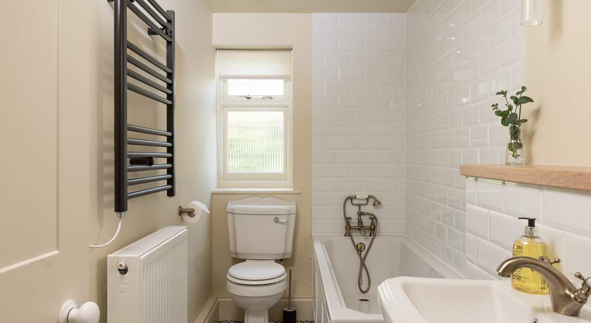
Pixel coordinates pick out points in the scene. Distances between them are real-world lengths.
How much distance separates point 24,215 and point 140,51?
0.98 meters

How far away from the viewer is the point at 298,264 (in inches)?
119

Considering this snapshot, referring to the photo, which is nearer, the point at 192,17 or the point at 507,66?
the point at 507,66

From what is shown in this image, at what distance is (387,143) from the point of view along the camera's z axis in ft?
9.81

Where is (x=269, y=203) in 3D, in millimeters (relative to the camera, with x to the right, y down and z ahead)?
(-208, 337, 2980)

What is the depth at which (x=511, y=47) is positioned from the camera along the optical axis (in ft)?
4.80

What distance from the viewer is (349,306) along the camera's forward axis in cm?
260

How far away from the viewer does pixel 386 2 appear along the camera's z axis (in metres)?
2.77

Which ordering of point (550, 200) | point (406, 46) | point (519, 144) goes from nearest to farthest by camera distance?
point (550, 200) < point (519, 144) < point (406, 46)

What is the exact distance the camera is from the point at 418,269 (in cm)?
234

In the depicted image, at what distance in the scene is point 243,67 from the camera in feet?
10.3

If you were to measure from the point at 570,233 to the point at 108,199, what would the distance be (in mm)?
1404

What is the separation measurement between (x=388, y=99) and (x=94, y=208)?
234 centimetres

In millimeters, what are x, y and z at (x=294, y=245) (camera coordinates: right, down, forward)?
(-6, 684, 3027)

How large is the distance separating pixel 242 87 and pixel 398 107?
132 centimetres

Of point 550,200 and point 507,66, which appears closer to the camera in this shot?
point 550,200

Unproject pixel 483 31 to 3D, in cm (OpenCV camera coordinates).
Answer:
(86, -59, 169)

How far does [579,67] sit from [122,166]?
4.85ft

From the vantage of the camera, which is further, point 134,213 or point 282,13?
point 282,13

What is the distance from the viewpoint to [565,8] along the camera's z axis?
113 centimetres

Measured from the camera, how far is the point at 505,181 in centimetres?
112

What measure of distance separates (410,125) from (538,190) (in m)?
1.93

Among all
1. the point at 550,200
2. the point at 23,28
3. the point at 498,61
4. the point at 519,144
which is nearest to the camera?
the point at 23,28
